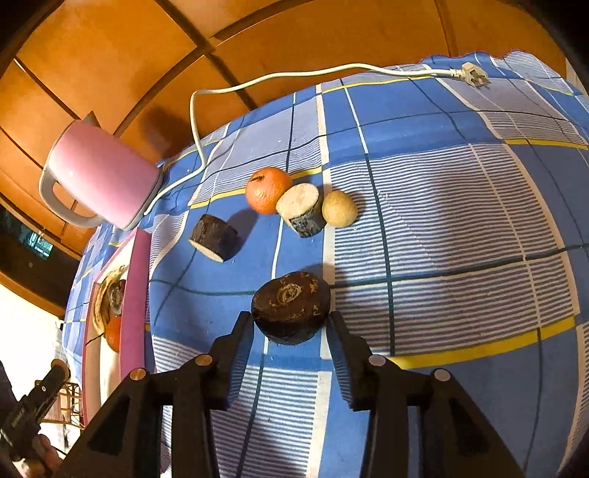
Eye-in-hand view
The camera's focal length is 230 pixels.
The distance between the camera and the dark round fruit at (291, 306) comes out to 11.0 cm.
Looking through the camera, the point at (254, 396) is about 11.8 cm away.
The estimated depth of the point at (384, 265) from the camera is 12.4 cm.
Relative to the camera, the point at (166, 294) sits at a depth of 16.9 cm.
